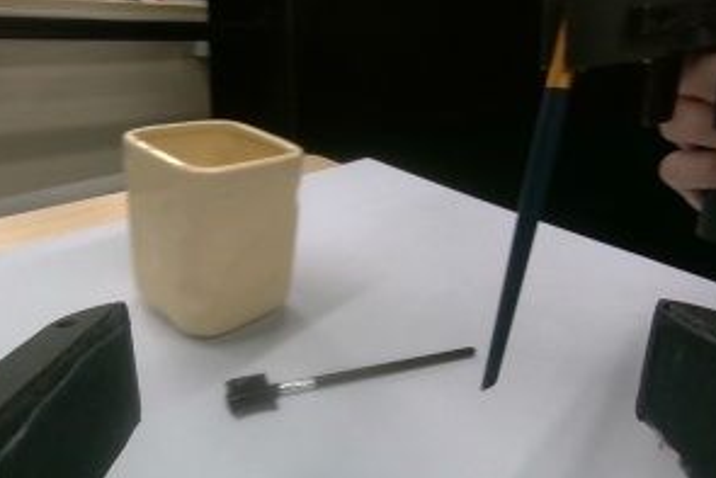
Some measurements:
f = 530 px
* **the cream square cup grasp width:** 9 centimetres
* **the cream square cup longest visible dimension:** 14 centimetres
